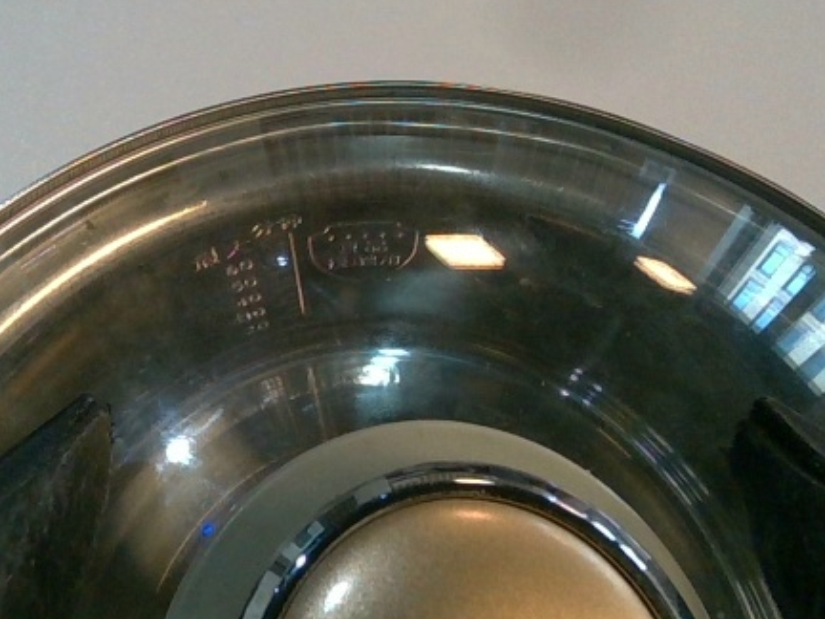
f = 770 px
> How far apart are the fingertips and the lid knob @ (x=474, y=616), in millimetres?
33 mm
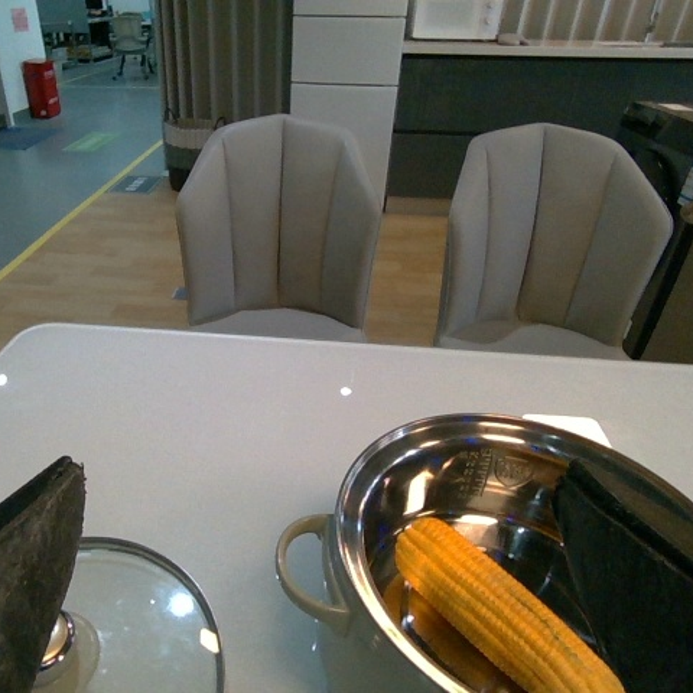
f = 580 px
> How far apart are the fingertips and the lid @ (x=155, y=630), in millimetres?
403 mm
